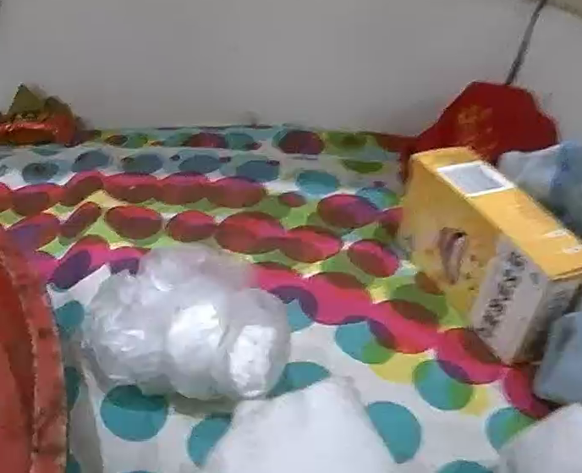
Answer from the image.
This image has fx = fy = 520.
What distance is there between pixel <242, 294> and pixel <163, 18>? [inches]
A straight line from pixel <242, 294> to pixel <163, 18> would be 9 in long.
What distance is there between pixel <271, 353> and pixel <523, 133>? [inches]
A straight line from pixel <271, 353> to pixel <523, 133> would be 8 in long.
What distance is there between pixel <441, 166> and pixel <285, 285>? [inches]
A straight line from pixel <441, 166> to pixel <285, 285> would be 3 in long.
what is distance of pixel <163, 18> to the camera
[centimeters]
In camera coordinates, pixel <163, 18> has a depth of 30 cm.
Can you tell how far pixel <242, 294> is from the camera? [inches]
The distance between the lens and pixel <242, 294> is 7 in.
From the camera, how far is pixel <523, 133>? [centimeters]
The distance between the lens and pixel <523, 133> is 27 cm.
